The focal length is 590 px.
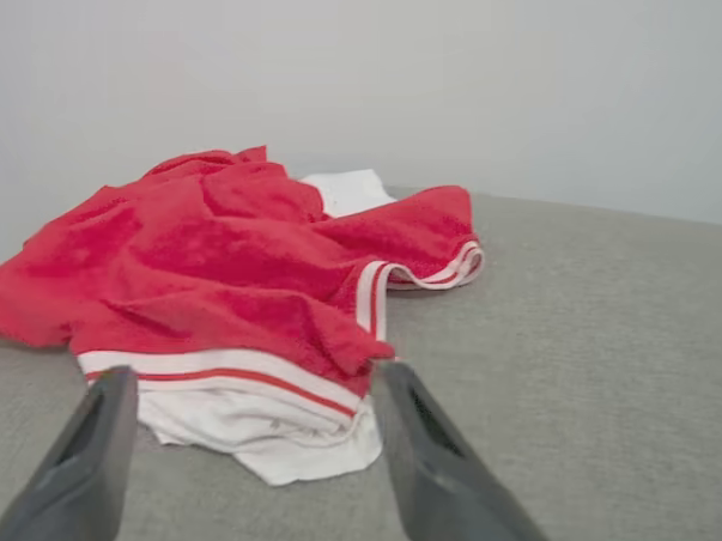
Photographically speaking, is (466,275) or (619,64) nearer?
(466,275)

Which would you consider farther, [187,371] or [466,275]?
[466,275]

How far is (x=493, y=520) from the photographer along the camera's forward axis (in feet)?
0.240

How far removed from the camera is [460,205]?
0.374 meters

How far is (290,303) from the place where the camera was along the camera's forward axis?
0.247 m

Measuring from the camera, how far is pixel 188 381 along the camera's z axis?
0.248 meters

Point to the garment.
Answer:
(225,286)

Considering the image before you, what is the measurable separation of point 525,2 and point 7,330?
0.480 meters

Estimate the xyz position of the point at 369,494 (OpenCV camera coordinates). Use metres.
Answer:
(0.003, 0.089, 0.234)

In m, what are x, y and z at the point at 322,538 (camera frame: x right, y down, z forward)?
(-0.014, 0.100, 0.217)

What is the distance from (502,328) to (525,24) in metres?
0.328

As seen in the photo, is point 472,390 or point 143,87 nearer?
point 472,390

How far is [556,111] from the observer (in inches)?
22.53

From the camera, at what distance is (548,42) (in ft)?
1.786

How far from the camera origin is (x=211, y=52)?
22.06 inches

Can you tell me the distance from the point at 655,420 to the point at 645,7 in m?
0.391

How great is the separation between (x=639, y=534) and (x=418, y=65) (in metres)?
0.439

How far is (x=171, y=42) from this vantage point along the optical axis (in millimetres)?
557
